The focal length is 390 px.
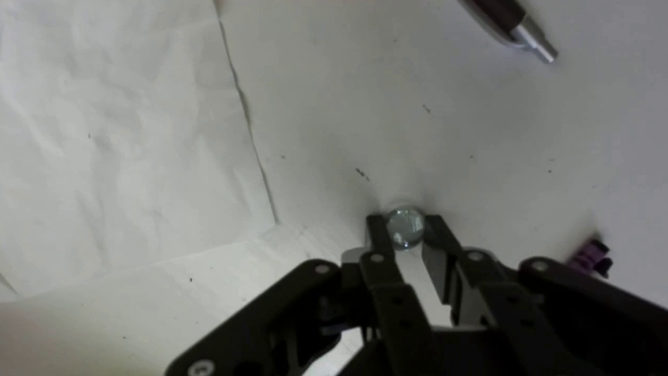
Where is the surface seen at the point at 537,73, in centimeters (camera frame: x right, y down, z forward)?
(8.6, -4.8, 16.3)

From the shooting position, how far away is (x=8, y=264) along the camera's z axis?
6.12 inches

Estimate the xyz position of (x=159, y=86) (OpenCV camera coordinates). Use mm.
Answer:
(-65, -38, 145)

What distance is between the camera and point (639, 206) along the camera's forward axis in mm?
188

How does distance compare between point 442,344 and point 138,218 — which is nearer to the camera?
point 442,344

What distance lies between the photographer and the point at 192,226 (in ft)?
0.533

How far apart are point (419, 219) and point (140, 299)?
5.03 inches

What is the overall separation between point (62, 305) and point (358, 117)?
0.148 metres

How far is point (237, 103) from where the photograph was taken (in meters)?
0.150

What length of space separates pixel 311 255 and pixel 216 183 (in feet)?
0.171

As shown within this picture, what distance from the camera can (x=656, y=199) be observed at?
187mm

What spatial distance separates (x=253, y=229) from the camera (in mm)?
166

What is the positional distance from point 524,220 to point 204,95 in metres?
0.152

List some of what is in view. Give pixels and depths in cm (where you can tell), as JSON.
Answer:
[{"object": "purple crayon", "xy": [589, 256], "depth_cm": 18.6}, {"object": "white crumpled paper", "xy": [129, 145], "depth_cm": 15.0}, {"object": "clear round glass bead", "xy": [405, 228]}]

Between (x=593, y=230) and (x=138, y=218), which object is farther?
(x=593, y=230)

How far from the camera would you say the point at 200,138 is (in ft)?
0.500

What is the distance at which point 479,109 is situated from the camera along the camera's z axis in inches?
6.46

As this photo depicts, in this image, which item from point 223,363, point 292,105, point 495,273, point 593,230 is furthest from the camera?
point 593,230
